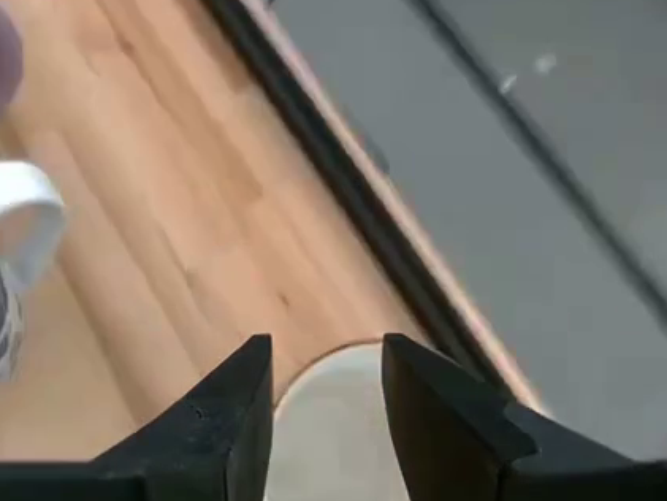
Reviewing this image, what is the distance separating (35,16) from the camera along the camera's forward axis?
0.337 meters

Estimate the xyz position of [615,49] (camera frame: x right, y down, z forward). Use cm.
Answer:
(94.0, -67.2, 182.7)

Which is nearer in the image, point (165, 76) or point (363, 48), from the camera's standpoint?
point (165, 76)

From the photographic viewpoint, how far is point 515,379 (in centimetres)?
33.8

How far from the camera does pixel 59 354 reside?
0.256 meters

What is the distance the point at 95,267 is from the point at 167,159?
0.279ft

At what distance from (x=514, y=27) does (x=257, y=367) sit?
1.922 meters

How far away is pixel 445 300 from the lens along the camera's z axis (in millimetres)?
340

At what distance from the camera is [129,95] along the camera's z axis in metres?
0.334

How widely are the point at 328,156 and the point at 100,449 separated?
0.227 m

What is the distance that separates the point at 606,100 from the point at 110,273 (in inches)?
71.71

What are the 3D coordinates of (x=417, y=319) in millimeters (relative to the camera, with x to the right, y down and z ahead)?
(53, 45, 339)

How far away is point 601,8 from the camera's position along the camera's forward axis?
1.886m

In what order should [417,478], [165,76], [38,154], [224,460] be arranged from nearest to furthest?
[224,460], [417,478], [38,154], [165,76]

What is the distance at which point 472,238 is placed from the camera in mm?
1416

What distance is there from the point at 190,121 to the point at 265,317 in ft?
0.469

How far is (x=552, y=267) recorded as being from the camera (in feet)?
4.757

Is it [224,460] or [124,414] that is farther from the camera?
[124,414]

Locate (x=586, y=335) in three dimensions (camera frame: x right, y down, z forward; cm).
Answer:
(65.9, 22.3, 140.1)

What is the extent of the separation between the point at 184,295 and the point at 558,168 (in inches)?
59.45

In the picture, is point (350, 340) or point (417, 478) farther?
point (350, 340)

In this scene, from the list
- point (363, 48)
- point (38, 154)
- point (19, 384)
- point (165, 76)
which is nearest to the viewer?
point (19, 384)

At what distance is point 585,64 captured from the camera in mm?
1767
